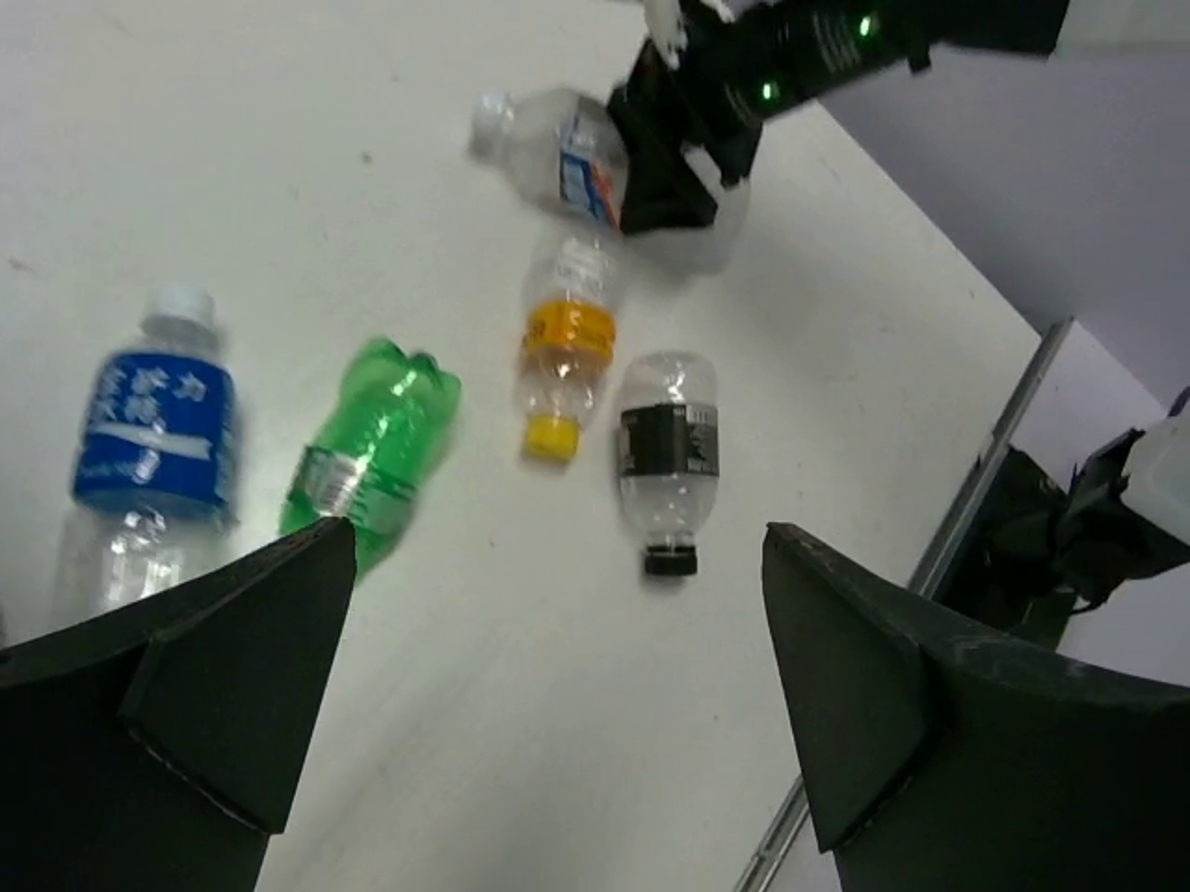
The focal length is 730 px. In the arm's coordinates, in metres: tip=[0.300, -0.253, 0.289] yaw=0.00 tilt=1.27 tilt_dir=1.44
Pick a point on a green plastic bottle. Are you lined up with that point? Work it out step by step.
Green plastic bottle: pixel (365, 465)
Where the gripper would land if lowered vertically: (381, 652)
Gap right in the image ≈ -0.023 m
Gap up in the image ≈ 0.083 m
Image right, in the arm's axes = (cos(yaw), sin(yaw)) = (cos(0.00), sin(0.00)) = (1.000, 0.000)
Image up, in the arm's axes = (-sin(yaw), cos(yaw)) = (0.000, 1.000)
Move = gap right * image right + gap up * image up = -0.023 * (1.000, 0.000) + 0.083 * (0.000, 1.000) = (-0.023, 0.083) m
Goal = tip + move = (0.300, -0.253) + (-0.023, 0.083) = (0.277, -0.170) m
Length of the move = sqrt((-0.023)^2 + 0.083^2) = 0.086 m
Lined up (within 0.02 m)? 0.086 >= 0.02, so no
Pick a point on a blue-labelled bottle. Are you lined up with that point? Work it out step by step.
Blue-labelled bottle: pixel (155, 469)
Where the gripper would land if lowered vertically: (381, 652)
Gap right in the image ≈ -0.114 m
Gap up in the image ≈ 0.070 m
Image right, in the arm's axes = (cos(yaw), sin(yaw)) = (cos(0.00), sin(0.00)) = (1.000, 0.000)
Image up, in the arm's axes = (-sin(yaw), cos(yaw)) = (0.000, 1.000)
Move = gap right * image right + gap up * image up = -0.114 * (1.000, 0.000) + 0.070 * (0.000, 1.000) = (-0.114, 0.070) m
Goal = tip + move = (0.300, -0.253) + (-0.114, 0.070) = (0.186, -0.183) m
Length of the move = sqrt((-0.114)^2 + 0.070^2) = 0.134 m
Lined up (within 0.02 m)? 0.134 >= 0.02, so no
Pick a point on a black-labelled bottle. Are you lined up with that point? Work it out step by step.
Black-labelled bottle: pixel (666, 391)
Where the gripper would land if lowered vertically: (381, 652)
Gap right in the image ≈ 0.143 m
Gap up in the image ≈ 0.151 m
Image right, in the arm's axes = (cos(yaw), sin(yaw)) = (cos(0.00), sin(0.00)) = (1.000, 0.000)
Image up, in the arm's axes = (-sin(yaw), cos(yaw)) = (0.000, 1.000)
Move = gap right * image right + gap up * image up = 0.143 * (1.000, 0.000) + 0.151 * (0.000, 1.000) = (0.143, 0.151) m
Goal = tip + move = (0.300, -0.253) + (0.143, 0.151) = (0.443, -0.102) m
Length of the move = sqrt(0.143^2 + 0.151^2) = 0.208 m
Lined up (within 0.02 m)? 0.208 >= 0.02, so no
